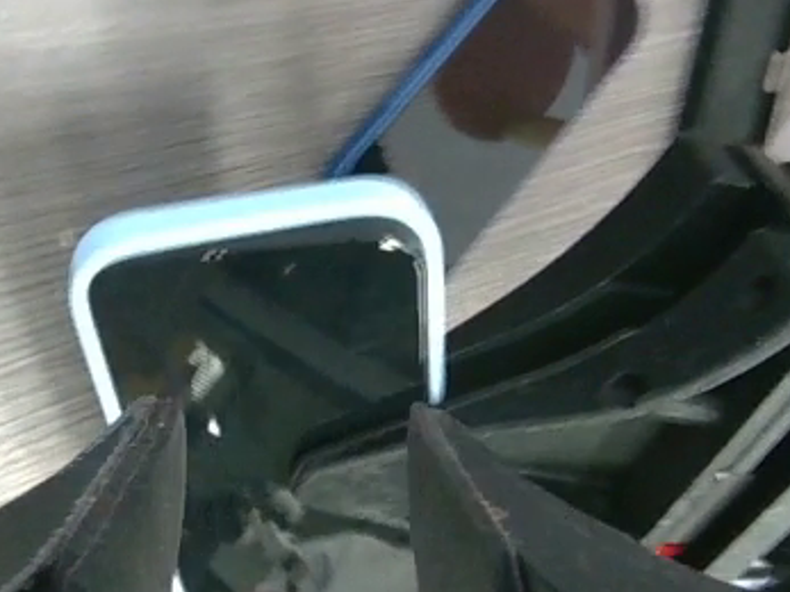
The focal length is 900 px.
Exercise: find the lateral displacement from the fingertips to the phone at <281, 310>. Left by 3 millimetres.
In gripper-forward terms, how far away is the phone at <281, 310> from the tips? 36 millimetres.
